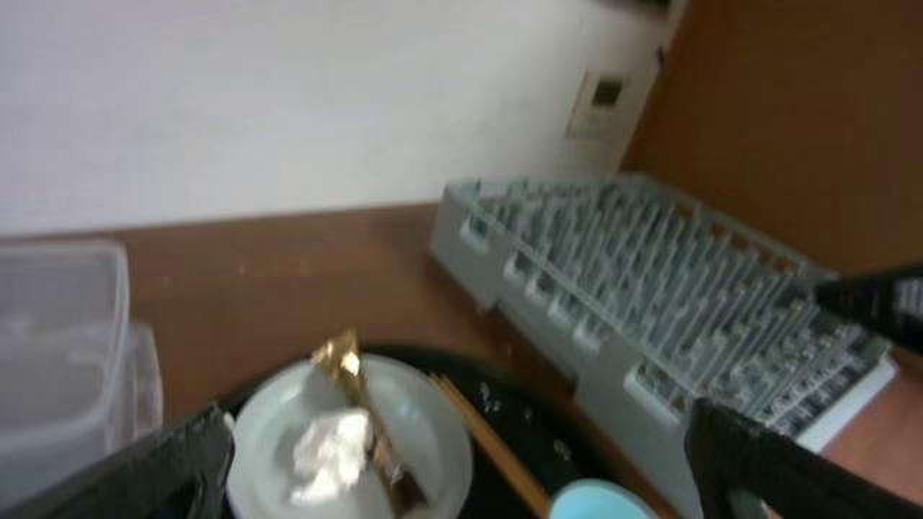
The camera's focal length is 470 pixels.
For alignment with the plate at [299, 395], what lateral step should the arm take?
a. left: 14.1 centimeters b. right: 14.1 centimeters
a
Along the approach direction, how far is the plate at [299, 395] past the fingertips?
a. 24.0 centimeters b. 16.7 centimeters
a
